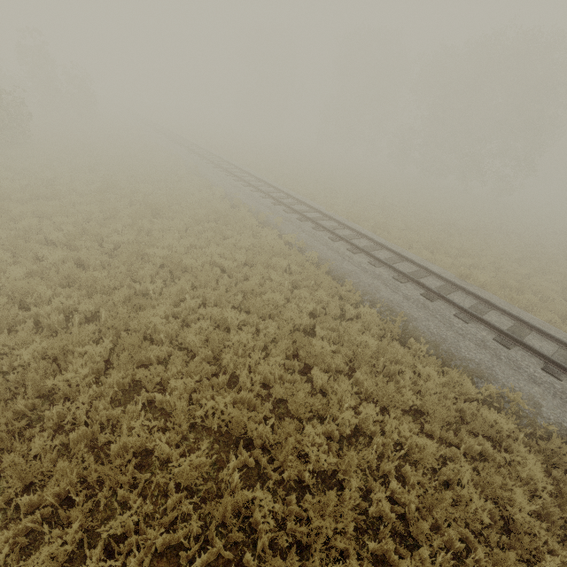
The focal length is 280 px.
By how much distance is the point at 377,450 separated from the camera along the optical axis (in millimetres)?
5492

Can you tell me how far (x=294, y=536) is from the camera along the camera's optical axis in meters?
4.20

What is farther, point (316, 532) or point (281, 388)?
point (281, 388)

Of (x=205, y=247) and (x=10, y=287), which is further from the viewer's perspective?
(x=205, y=247)

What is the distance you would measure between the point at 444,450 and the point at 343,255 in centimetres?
777

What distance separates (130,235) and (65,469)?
8.08 m

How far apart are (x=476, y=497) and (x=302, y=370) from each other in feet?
12.4

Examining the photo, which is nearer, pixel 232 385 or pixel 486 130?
pixel 232 385

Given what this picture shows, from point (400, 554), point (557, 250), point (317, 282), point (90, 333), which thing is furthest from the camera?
point (557, 250)

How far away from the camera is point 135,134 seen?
29.4m

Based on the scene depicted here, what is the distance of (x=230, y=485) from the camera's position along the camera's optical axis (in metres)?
4.52

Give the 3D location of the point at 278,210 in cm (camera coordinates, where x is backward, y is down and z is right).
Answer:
(-1542, -398, -27)

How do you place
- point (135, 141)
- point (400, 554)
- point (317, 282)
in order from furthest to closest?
point (135, 141)
point (317, 282)
point (400, 554)

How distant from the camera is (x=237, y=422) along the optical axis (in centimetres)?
526

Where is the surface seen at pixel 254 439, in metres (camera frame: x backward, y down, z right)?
(-5.07, 2.80, -0.51)

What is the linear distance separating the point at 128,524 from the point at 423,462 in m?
4.97

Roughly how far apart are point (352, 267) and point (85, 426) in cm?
931
